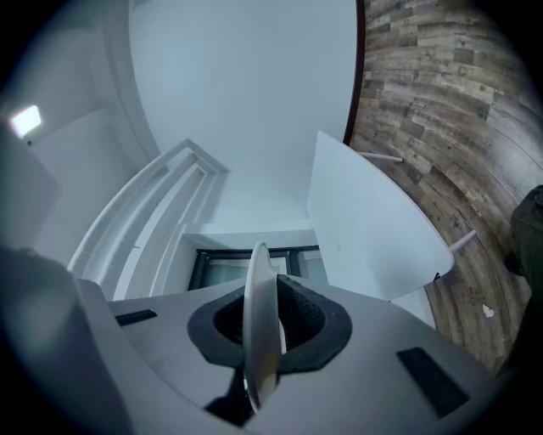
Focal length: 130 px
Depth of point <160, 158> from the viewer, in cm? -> That's 88.0 centimeters.
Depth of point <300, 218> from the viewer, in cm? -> It's about 102.1 centimeters away.
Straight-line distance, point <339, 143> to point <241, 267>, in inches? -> Close to 45.0 inches.
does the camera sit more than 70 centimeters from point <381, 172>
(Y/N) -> N.
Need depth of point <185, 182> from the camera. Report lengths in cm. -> About 127.9 centimeters from the camera.
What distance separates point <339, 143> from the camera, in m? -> It's roughly 0.445 meters from the lens.
